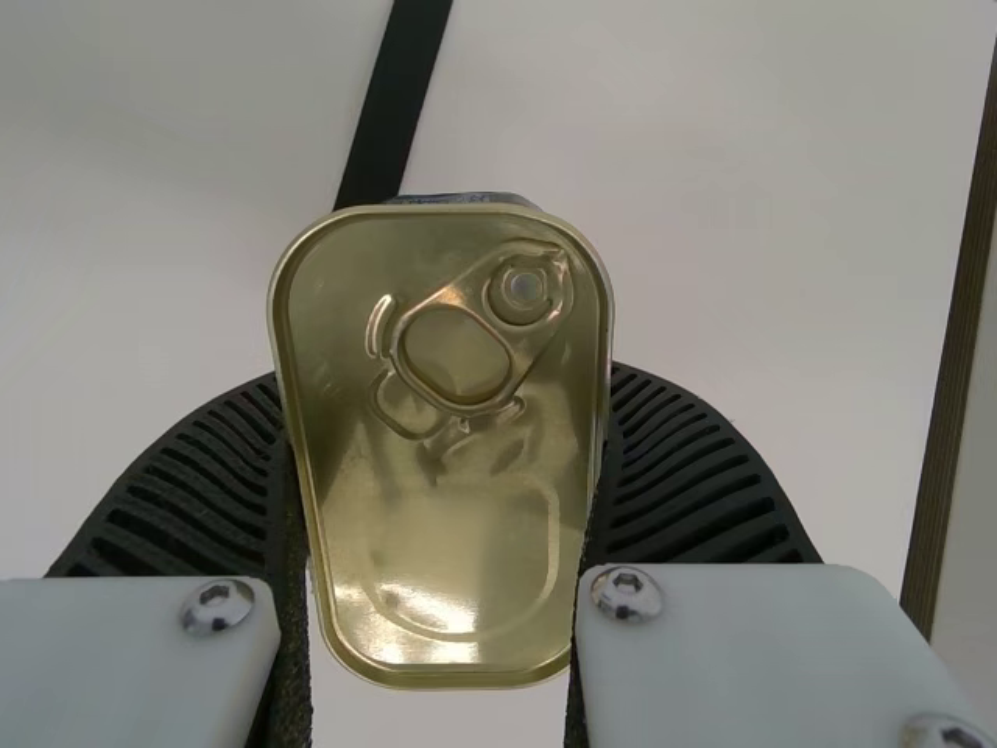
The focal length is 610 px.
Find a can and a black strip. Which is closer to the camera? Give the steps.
Can: pixel (441, 331), depth ≈ 9.4 cm
Black strip: pixel (399, 81), depth ≈ 26.5 cm
Comparison: 9.4 < 26.5
Closer: can
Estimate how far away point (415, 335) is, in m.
0.095
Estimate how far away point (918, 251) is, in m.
0.313
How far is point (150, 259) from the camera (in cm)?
24.3
